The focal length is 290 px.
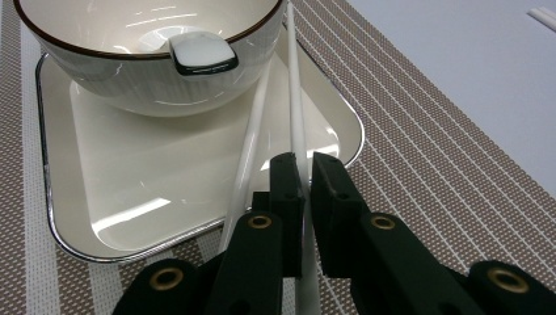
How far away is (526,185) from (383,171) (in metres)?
0.084

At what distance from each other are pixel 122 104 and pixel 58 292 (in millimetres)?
82

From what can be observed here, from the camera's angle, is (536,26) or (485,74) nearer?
(485,74)

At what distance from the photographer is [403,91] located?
0.645 ft

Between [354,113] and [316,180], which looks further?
[354,113]

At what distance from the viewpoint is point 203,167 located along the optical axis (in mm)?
151

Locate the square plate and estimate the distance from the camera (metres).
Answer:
[131, 217], 0.134 metres

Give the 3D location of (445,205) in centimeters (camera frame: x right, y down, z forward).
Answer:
(8.9, 2.5, 15.1)

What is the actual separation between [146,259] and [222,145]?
6.8 centimetres

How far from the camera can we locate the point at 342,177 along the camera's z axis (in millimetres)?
85

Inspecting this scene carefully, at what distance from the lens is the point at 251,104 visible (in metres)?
0.176

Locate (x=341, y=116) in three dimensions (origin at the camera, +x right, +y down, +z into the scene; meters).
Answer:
(0.036, -0.024, 0.164)

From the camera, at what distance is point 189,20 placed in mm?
180

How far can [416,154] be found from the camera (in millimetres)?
168

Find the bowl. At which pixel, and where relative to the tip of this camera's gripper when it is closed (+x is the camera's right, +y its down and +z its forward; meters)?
(151, 72), offset (-0.056, -0.039, -0.010)

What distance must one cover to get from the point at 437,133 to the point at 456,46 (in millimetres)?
103

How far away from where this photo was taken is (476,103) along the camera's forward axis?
19.7 centimetres

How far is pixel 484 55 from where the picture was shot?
22.8 centimetres

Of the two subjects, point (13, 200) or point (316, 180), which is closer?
point (316, 180)
